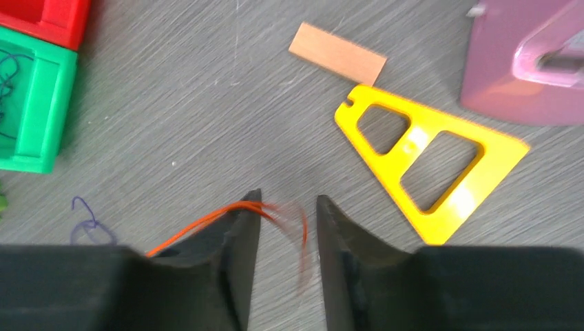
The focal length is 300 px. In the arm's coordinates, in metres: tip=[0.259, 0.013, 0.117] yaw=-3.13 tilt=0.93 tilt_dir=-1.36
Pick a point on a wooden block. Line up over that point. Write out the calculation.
Wooden block: at (331, 52)
Spot straight below the gripper: (323, 189)
Offset right in the image ~ 0.010 m
Offset up in the image ~ 0.110 m
Image right, in the arm's axes = (cos(yaw), sin(yaw)) = (cos(-3.13), sin(-3.13)) = (-1.000, -0.012)
Image up, in the arm's axes = (-sin(yaw), cos(yaw)) = (0.012, -1.000)
Move = offset right * image right + offset up * image up = 0.010 * (-1.000, -0.012) + 0.110 * (0.012, -1.000) = (-0.009, -0.110) m
New position = tip + move = (0.259, 0.013) + (-0.009, -0.110) = (0.250, -0.097) m
Length of the move = sqrt((-0.009)**2 + (-0.110)**2) = 0.110 m
Lined up to begin with (within 0.02 m)? 0.110 >= 0.02, so no
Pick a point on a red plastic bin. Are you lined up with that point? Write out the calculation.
Red plastic bin: at (51, 20)
Spot straight below the gripper: (323, 189)
Offset right in the image ~ -0.234 m
Offset up in the image ~ 0.149 m
Image right, in the arm's axes = (cos(yaw), sin(yaw)) = (cos(-3.13), sin(-3.13)) = (-1.000, -0.012)
Image up, in the arm's axes = (-sin(yaw), cos(yaw)) = (0.012, -1.000)
Move = offset right * image right + offset up * image up = -0.234 * (-1.000, -0.012) + 0.149 * (0.012, -1.000) = (0.236, -0.146) m
New position = tip + move = (0.259, 0.013) + (0.236, -0.146) = (0.495, -0.133) m
Length of the move = sqrt(0.236**2 + (-0.146)**2) = 0.278 m
Lined up (within 0.02 m)? 0.278 >= 0.02, so no
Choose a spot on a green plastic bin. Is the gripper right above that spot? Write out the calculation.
Green plastic bin: at (35, 91)
Spot straight below the gripper: (323, 189)
Offset right in the image ~ -0.254 m
Offset up in the image ~ 0.087 m
Image right, in the arm's axes = (cos(yaw), sin(yaw)) = (cos(-3.13), sin(-3.13)) = (-1.000, -0.012)
Image up, in the arm's axes = (-sin(yaw), cos(yaw)) = (0.012, -1.000)
Move = offset right * image right + offset up * image up = -0.254 * (-1.000, -0.012) + 0.087 * (0.012, -1.000) = (0.255, -0.084) m
New position = tip + move = (0.259, 0.013) + (0.255, -0.084) = (0.514, -0.071) m
Length of the move = sqrt(0.255**2 + (-0.084)**2) = 0.268 m
Lined up (within 0.02 m)? 0.268 >= 0.02, so no
